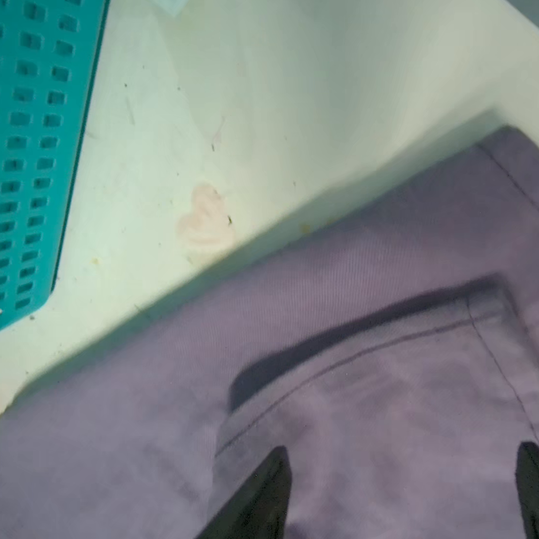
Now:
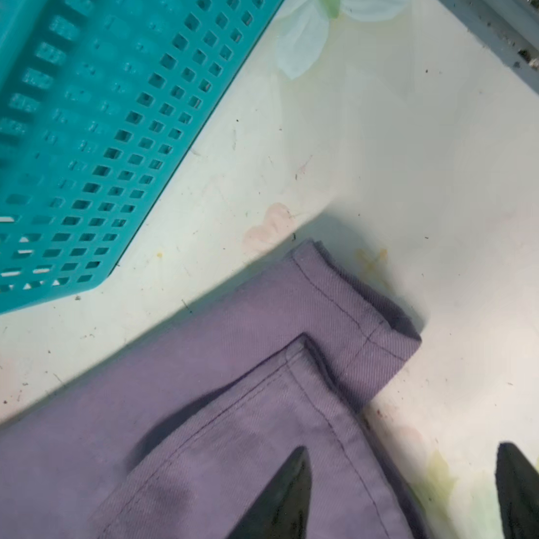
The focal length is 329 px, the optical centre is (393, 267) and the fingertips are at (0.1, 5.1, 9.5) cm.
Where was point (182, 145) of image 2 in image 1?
[70, 132]
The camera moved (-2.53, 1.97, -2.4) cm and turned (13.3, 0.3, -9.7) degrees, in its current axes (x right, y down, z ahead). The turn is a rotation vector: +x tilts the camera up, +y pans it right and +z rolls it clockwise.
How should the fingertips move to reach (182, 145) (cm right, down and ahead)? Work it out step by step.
Match in image 1: (70, 132)
Lens distortion: small
Without the rotation = (70, 132) rotated by (-13.3, -0.3, 9.7) degrees = (112, 167)
Disparity in x = 112 - 182 = -70 px
Pixels from centre = 112 - 393 = -281 px
Depth = (focal length × move right - pixels from centre × move ahead) / disparity = (329 × (-2.53) - (-281) × (-2.4)) / (-70) = (-832.37 - 674.4) / (-70) = -1506.77 / (-70) = 21.5 cm
Right of the camera ≈ -13.8 cm
Down from the camera ≈ -7.5 cm
Offset = (right, down, depth) - fingertips = (-13.8, -7.5, 21.5) - (0.1, 5.1, 9.5) = (-13.9, -12.6, 12.0) cm
Between the fingers? no
